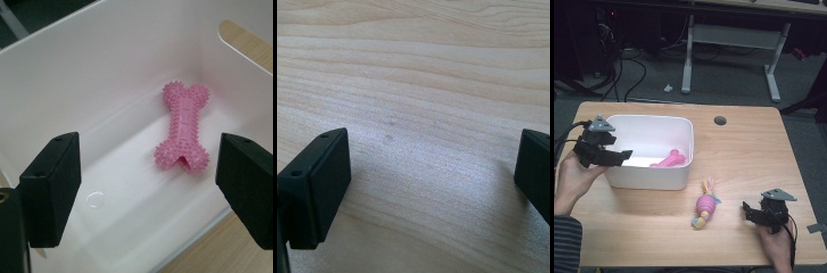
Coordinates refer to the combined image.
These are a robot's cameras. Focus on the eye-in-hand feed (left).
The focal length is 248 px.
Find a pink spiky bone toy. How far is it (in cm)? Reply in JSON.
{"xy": [182, 129], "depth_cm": 27.4}
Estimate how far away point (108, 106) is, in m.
0.31
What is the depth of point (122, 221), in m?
0.26
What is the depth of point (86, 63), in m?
0.24
